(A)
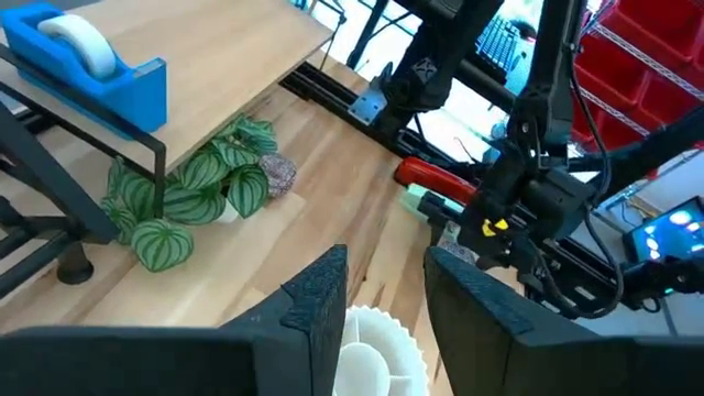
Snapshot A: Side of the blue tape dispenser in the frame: left.
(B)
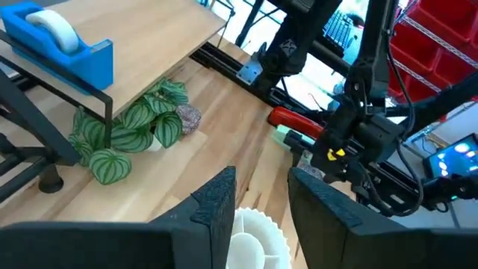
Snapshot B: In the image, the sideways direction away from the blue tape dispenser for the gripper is right.
